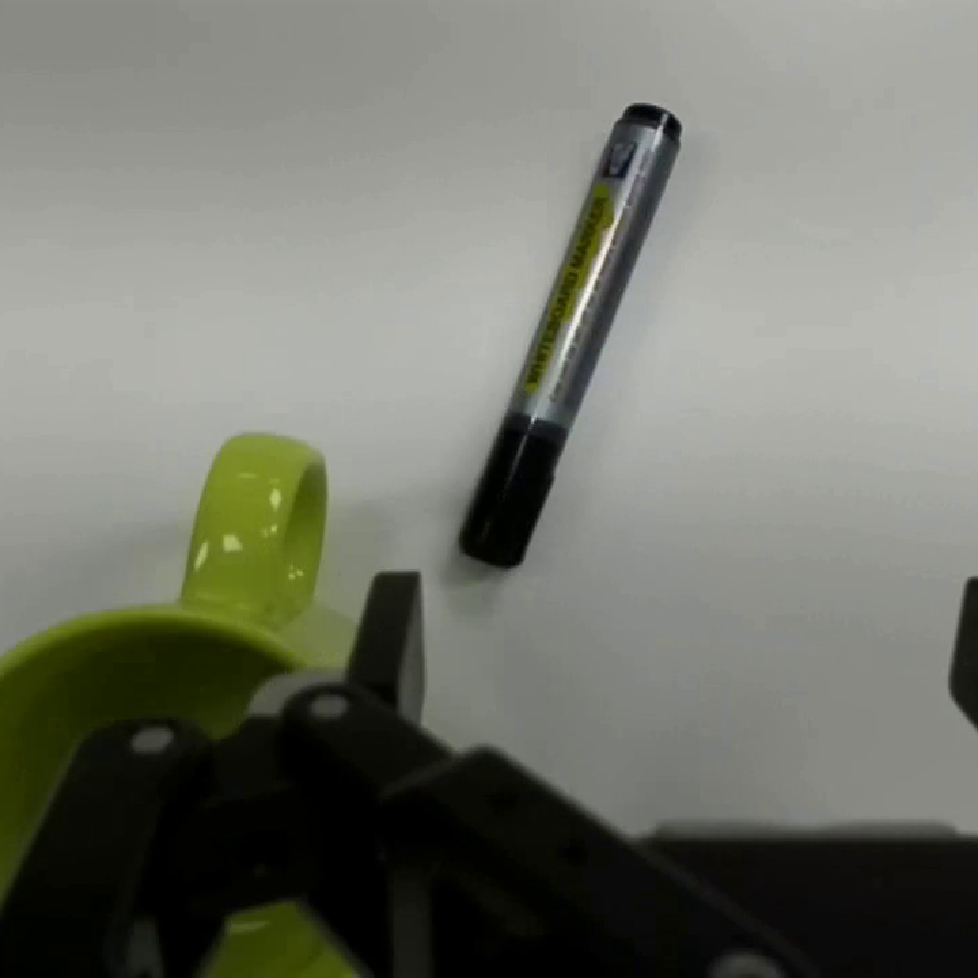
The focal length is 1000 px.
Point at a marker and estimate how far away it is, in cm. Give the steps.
Position in the image: (633, 171)
Edges: (484, 561), (657, 107)
Apparent size = √((657 - 484)² + (561 - 107)²) = 486 px
Physical size ≈ 12.9 cm
Distance = focal length · physical size / apparent size = 1000 · 12.9 / 486 = 26.5 cm
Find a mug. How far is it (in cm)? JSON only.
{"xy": [169, 660], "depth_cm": 22.2}
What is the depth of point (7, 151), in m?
0.26
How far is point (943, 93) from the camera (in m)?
0.28
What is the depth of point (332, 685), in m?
0.12
